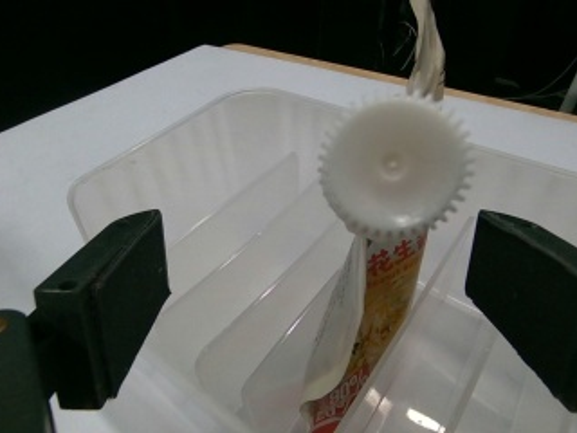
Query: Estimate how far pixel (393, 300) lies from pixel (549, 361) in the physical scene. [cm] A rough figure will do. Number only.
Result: 6
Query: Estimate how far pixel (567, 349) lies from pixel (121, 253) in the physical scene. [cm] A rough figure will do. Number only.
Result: 8
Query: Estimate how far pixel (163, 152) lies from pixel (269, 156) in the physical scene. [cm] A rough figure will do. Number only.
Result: 7
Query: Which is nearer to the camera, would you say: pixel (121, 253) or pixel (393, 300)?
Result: pixel (121, 253)
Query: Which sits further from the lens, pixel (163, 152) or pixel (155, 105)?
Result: pixel (155, 105)
